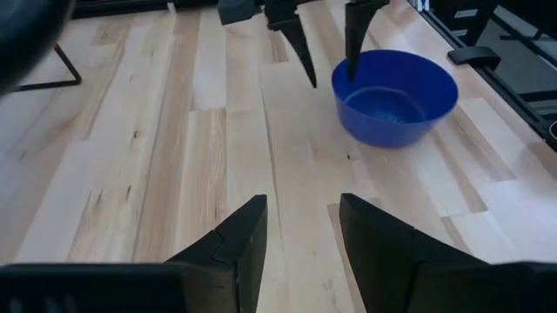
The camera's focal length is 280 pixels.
[request] distance from camera to the blue bowl near (x=401, y=95)?
[reply] Looks like 32.6 centimetres.
[request] How far sideways must you move the gripper to be aligned with the blue bowl near (x=401, y=95)?
[reply] It's 13.0 centimetres to the right.
